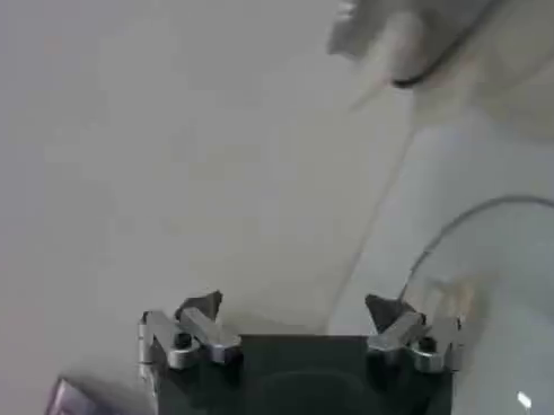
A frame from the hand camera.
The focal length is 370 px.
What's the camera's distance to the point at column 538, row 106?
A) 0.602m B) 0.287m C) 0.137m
B) 0.287m
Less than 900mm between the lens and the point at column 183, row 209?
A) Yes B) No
A) Yes
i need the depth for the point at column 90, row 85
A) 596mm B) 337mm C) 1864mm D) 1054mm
A) 596mm
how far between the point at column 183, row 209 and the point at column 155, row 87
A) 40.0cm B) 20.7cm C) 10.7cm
B) 20.7cm
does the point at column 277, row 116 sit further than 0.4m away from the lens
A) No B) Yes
B) Yes
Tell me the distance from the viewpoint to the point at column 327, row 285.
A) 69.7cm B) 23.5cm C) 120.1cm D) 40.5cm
A) 69.7cm
